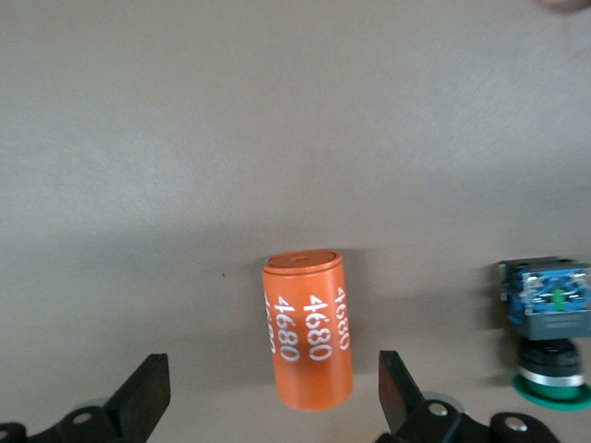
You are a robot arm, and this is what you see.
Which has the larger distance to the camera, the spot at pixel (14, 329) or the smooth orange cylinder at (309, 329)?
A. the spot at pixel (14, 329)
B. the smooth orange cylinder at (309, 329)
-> A
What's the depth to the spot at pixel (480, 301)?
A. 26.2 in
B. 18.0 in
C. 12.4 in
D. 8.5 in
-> D
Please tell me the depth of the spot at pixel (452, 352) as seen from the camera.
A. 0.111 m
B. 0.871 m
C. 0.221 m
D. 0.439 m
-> C
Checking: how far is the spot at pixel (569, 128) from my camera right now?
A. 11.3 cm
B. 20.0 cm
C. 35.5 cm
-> B
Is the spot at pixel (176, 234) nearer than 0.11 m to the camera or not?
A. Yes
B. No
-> B
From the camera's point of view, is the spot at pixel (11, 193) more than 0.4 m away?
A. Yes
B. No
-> B
